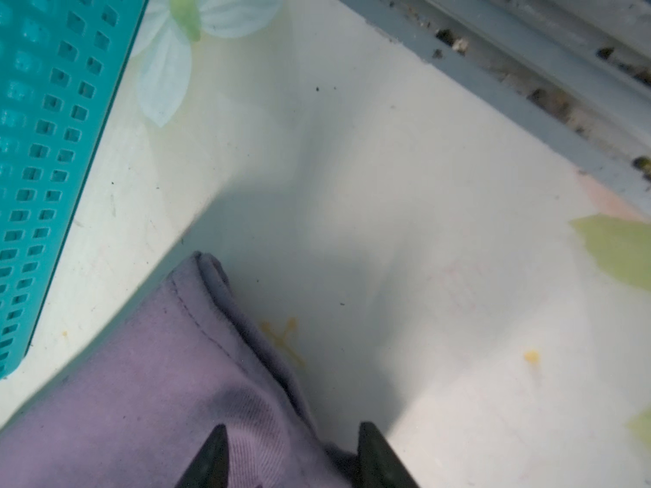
Question: Taking the gripper as zero, is the cuff at 160,382's sideways error toward the camera's right or left?
A. left
B. right
Answer: A.

Question: If the cuff at 160,382 had to be moved to sit on the centre marker, should it go right or left?
A. right
B. left
Answer: A.

